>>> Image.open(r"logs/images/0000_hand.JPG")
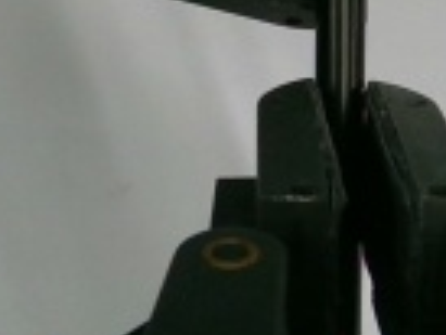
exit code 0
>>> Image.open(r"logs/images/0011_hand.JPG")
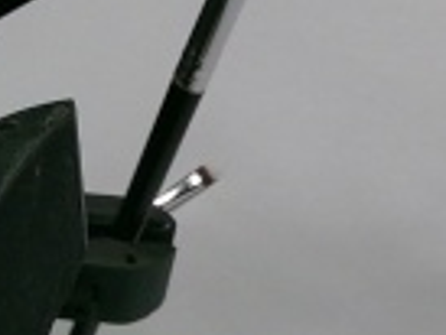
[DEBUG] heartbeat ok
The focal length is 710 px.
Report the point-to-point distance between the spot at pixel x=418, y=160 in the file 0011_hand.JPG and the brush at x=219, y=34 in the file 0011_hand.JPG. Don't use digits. Nine inches
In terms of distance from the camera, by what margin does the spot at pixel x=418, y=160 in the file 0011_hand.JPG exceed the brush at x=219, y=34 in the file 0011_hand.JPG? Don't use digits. Eight inches
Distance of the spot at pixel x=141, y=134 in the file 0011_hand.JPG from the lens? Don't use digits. Sixteen inches
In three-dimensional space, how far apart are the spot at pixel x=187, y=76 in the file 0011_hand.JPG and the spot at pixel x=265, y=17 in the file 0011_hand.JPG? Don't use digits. Thirteen inches
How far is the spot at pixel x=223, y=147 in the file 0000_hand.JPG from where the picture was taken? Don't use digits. Nine inches
